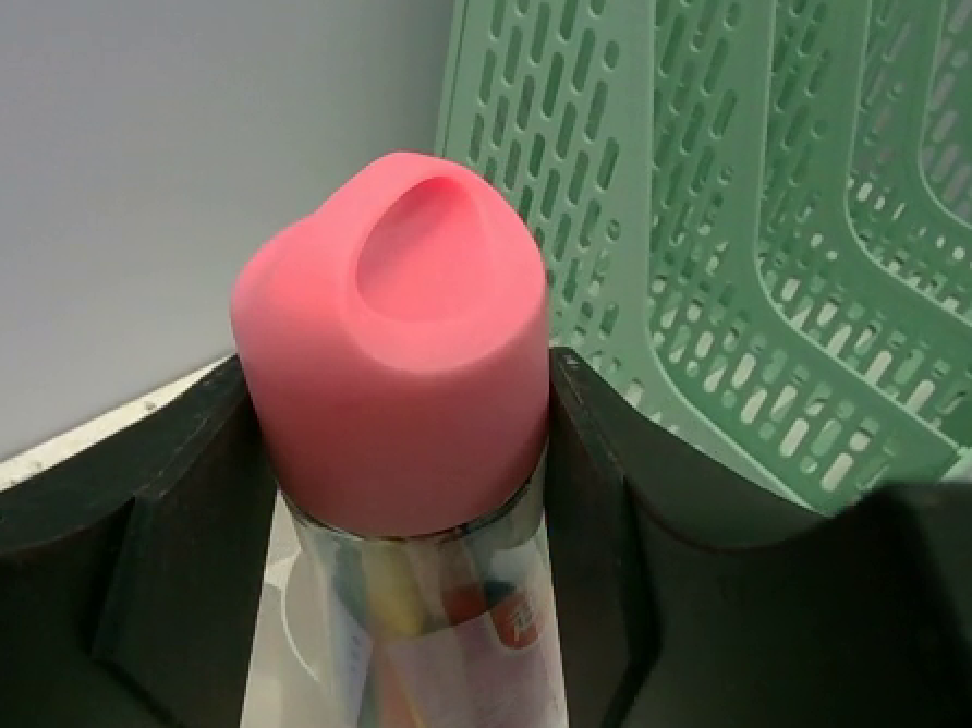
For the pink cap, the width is 4 cm.
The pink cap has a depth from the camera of 10 cm.
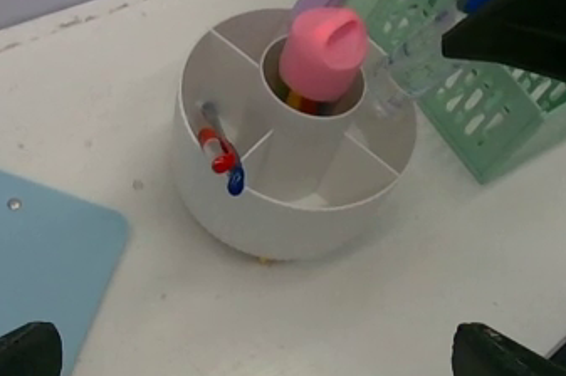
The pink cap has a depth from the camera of 33 cm.
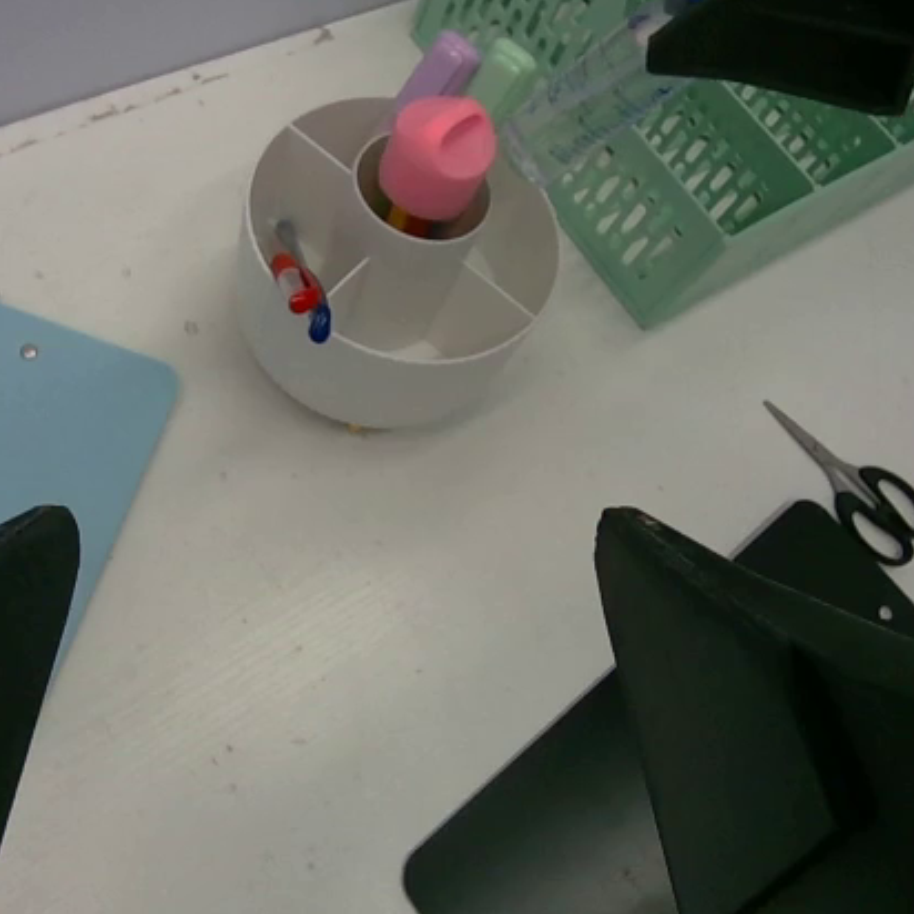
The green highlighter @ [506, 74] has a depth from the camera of 39 cm.
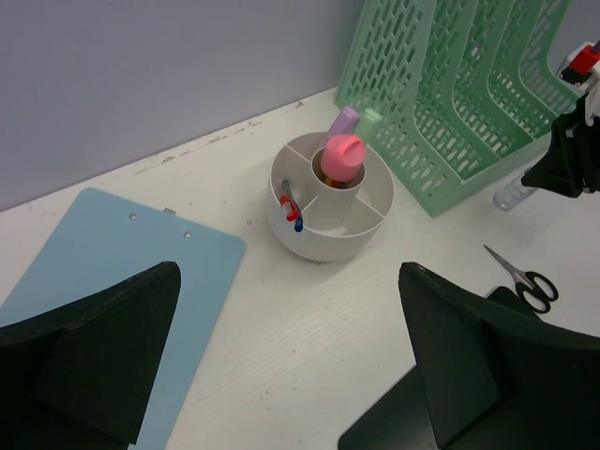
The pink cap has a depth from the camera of 36 cm.
